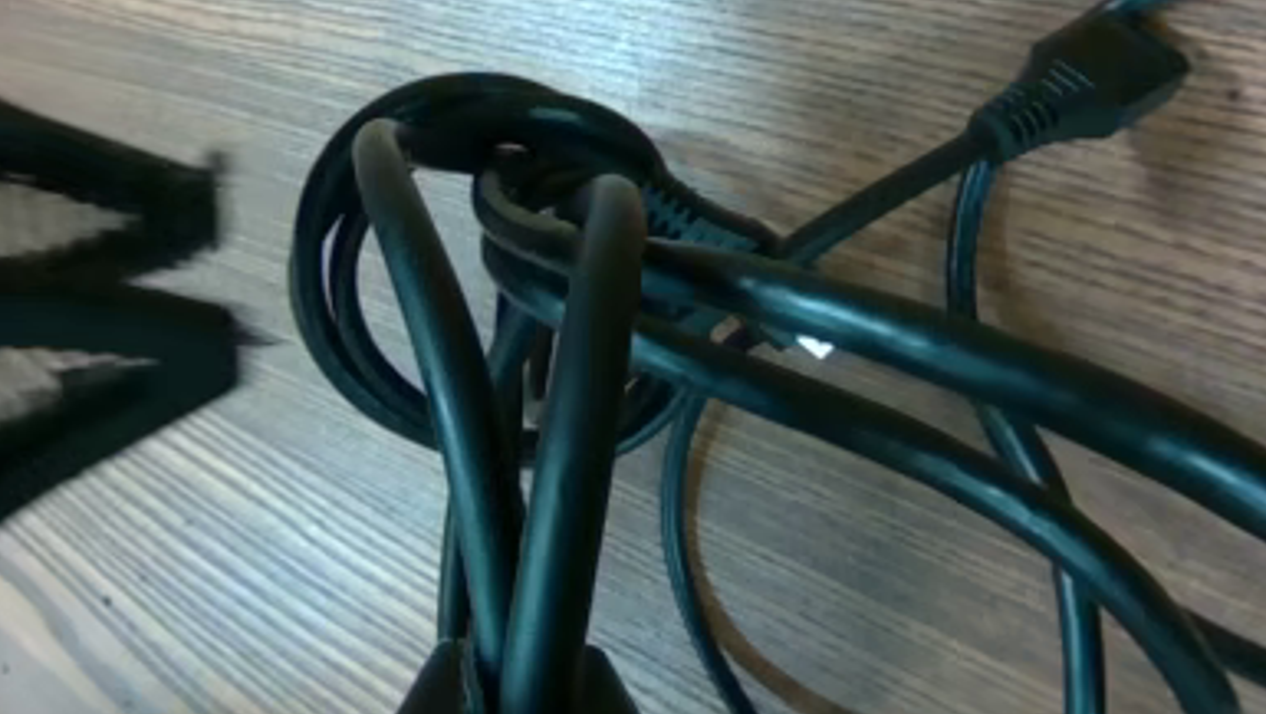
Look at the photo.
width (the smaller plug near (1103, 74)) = 22 mm
